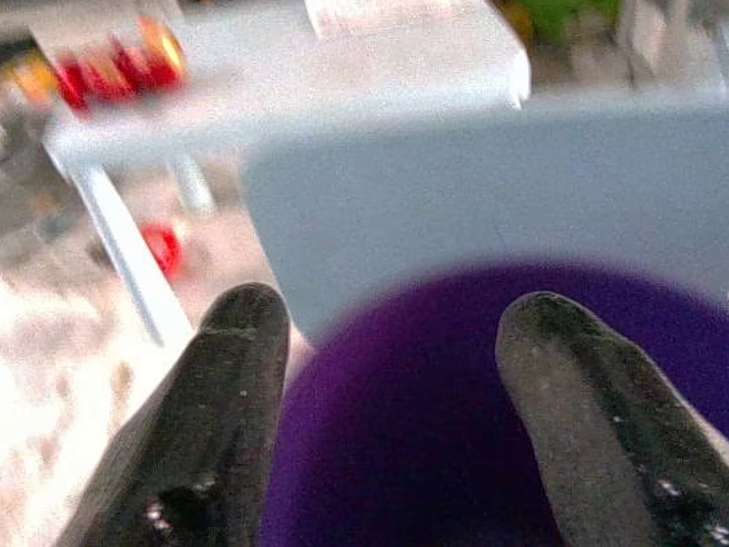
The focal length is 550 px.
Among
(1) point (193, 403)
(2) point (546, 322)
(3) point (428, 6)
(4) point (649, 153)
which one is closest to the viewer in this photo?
(1) point (193, 403)

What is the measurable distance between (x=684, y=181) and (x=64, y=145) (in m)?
0.809

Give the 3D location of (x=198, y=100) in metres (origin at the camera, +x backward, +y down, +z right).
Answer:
(-0.857, -0.275, -0.264)

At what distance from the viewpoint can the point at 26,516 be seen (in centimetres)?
89.1

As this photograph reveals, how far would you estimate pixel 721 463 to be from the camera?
0.200 ft

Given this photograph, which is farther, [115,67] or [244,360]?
[115,67]

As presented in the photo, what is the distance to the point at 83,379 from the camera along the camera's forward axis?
1.074 metres

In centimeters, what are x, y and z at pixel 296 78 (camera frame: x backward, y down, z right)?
(-85.5, -31.0, -10.8)

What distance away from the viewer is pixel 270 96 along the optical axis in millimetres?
824

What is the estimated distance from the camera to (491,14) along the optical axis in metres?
0.918

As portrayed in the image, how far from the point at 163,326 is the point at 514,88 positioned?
0.725 metres

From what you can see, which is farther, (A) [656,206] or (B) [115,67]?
(B) [115,67]

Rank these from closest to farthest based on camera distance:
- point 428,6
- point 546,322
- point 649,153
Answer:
1. point 546,322
2. point 649,153
3. point 428,6

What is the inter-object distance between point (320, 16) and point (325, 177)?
0.773 metres

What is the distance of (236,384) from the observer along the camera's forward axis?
2.75 inches

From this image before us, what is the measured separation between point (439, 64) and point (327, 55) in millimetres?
202

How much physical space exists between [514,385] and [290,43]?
3.206ft

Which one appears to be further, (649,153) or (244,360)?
(649,153)

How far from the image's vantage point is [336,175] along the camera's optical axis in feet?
1.223

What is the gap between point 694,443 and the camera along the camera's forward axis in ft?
0.206

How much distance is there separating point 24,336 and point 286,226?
105.7cm

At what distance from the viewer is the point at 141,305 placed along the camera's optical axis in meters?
0.961

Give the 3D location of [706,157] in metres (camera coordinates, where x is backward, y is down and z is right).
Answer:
(-0.345, -0.074, 0.218)
